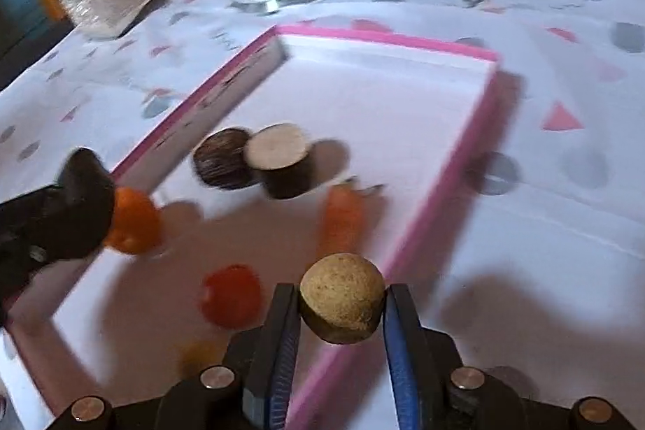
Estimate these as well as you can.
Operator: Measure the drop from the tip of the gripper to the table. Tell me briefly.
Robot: I'd estimate 59 millimetres.
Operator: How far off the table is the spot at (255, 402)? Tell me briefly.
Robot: It's 101 millimetres up.
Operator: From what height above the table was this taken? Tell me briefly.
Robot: The camera is at 179 millimetres.
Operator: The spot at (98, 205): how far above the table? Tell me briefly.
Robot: It's 73 millimetres up.
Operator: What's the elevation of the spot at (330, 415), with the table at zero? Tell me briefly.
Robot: It's 0 millimetres up.
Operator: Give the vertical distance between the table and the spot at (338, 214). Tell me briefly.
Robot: Its height is 16 millimetres.
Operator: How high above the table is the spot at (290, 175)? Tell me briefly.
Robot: It's 16 millimetres up.
